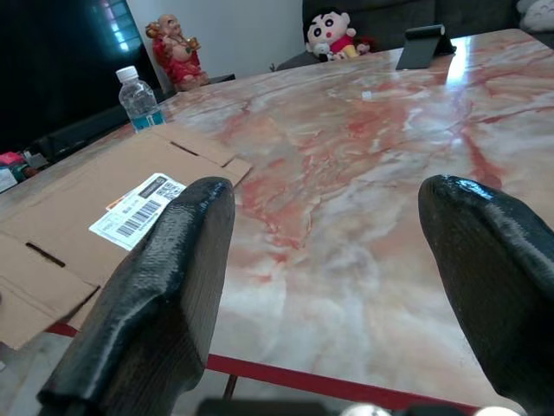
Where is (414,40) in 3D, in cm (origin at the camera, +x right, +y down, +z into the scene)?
(26.9, -31.4, 68.3)

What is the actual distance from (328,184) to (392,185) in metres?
0.063

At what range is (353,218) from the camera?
29.5 cm

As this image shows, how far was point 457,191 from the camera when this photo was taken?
79 mm

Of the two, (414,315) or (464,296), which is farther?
(414,315)

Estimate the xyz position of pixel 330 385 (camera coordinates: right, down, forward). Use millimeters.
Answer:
(29, 95, 183)

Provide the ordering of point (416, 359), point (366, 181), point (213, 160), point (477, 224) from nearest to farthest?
point (477, 224), point (416, 359), point (366, 181), point (213, 160)

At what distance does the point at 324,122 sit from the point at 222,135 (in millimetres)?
172

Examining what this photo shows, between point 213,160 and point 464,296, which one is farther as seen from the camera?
point 213,160

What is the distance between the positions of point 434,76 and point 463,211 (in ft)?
1.956

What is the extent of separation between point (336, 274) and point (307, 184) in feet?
0.461

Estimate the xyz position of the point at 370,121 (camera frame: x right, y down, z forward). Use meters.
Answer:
(0.129, -0.109, 0.476)

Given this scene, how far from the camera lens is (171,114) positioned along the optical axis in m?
0.835

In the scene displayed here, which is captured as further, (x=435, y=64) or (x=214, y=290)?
(x=435, y=64)

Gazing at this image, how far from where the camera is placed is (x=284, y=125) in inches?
21.88

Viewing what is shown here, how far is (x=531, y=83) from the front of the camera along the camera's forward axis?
1.507 ft

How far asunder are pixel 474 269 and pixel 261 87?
0.839 metres

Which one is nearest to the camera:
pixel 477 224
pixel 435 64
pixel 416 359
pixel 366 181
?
pixel 477 224

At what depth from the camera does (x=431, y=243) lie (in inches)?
3.73

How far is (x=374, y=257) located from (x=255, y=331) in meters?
0.096

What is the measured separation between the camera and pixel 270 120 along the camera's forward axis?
1.959 ft

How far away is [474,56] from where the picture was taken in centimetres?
63.6

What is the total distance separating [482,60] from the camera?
1.998 ft
